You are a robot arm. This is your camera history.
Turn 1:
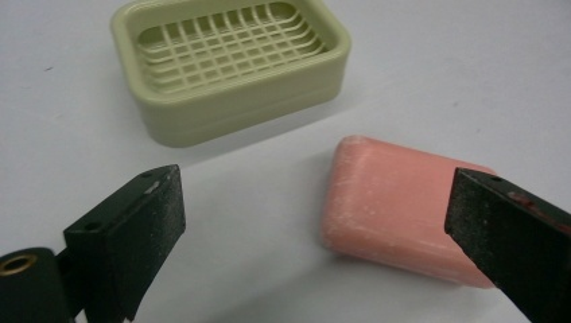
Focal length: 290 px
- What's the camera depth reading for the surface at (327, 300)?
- 0.13 meters.
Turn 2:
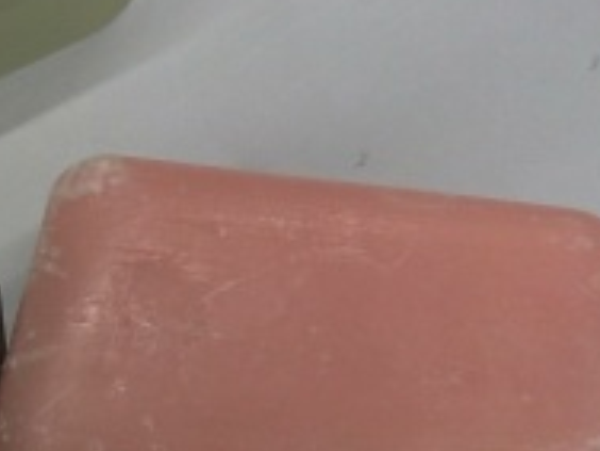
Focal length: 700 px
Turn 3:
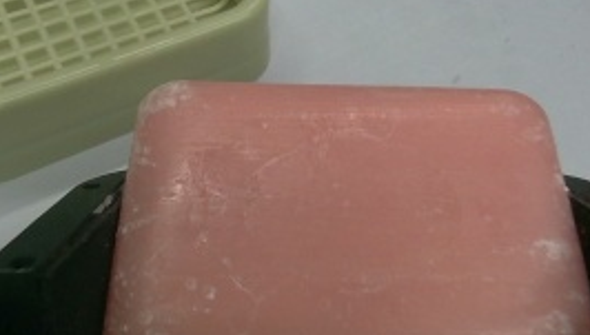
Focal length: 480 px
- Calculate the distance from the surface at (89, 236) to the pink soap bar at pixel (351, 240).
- 0.04 meters.
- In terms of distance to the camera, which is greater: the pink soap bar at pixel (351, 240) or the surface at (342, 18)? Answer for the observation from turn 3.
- The surface at (342, 18).
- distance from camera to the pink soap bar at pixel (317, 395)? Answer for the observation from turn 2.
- 0.07 meters.
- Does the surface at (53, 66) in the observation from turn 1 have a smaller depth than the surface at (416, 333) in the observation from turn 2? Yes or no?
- No.
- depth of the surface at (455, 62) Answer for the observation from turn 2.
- 0.14 meters.
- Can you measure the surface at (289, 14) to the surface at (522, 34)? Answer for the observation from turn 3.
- 0.10 meters.
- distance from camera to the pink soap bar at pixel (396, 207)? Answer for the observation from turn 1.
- 0.12 meters.
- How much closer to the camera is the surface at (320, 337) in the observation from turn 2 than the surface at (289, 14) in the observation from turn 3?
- 0.13 meters.
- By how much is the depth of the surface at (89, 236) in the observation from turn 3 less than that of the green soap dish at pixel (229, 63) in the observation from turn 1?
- 0.10 meters.
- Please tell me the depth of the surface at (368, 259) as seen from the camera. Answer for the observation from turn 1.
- 0.12 meters.
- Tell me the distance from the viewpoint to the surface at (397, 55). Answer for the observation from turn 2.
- 0.14 meters.
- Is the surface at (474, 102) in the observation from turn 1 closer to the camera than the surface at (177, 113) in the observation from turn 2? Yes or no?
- No.
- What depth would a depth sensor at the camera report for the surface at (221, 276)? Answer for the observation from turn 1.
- 0.13 meters.
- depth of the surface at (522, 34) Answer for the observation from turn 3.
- 0.21 meters.
